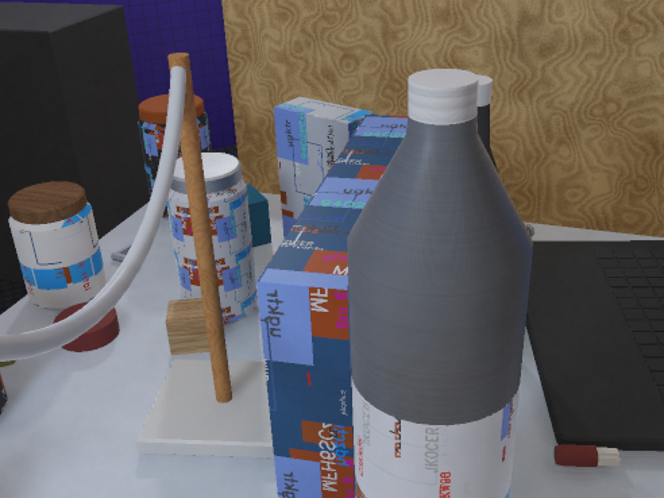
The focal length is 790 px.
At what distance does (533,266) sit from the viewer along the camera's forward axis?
2.610ft

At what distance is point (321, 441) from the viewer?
51.1 cm

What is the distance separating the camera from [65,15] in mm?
2150

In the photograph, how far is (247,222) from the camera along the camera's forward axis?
2.356 feet

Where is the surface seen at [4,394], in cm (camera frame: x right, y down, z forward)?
(-26.9, 12.0, 64.0)

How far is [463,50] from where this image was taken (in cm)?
106.0

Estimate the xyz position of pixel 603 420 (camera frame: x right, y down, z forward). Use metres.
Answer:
(0.203, 0.128, 0.587)

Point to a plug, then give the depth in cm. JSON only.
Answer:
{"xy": [586, 456], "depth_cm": 55.4}

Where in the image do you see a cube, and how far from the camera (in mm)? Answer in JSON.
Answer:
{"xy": [186, 327], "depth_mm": 691}

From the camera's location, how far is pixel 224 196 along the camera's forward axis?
68.4 centimetres

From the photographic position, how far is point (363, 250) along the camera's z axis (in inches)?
14.17

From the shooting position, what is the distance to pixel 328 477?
0.524m

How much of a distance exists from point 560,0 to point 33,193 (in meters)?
0.671

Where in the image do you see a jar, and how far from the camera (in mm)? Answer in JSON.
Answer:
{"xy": [57, 244], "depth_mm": 742}

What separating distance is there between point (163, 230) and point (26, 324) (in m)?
0.220
